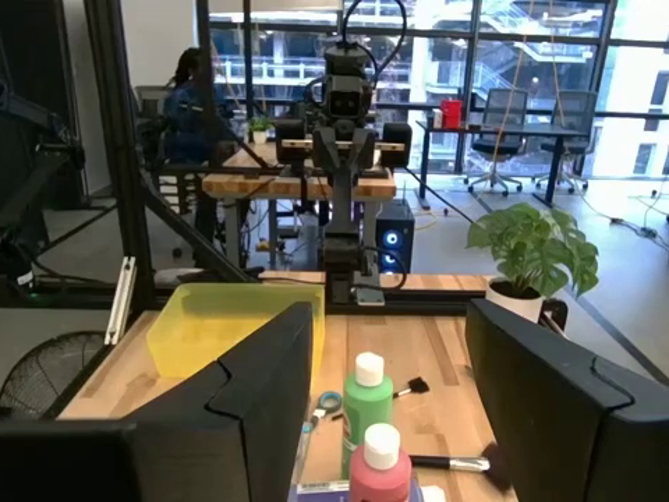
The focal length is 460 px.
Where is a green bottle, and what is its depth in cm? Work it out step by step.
Pixel: (367, 385)
Edge pixels: (345, 415), (391, 417)
Size in pixels = sqrt((391 - 345)**2 + (417 - 415)**2) = 46 px
Physical size ~ 4.5 cm
Depth = focal length * physical size / size in pixels = 460 * 4.5 / 46 = 45.0 cm
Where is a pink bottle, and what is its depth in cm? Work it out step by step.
Pixel: (379, 460)
Edge pixels: (351, 462), (410, 462)
Size in pixels = 410 - 351 = 59 px
Physical size ~ 4.6 cm
Depth = focal length * physical size / size in pixels = 460 * 4.6 / 59 = 35.9 cm
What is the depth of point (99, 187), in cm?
384.4
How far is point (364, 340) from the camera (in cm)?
76.8
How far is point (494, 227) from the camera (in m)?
0.735
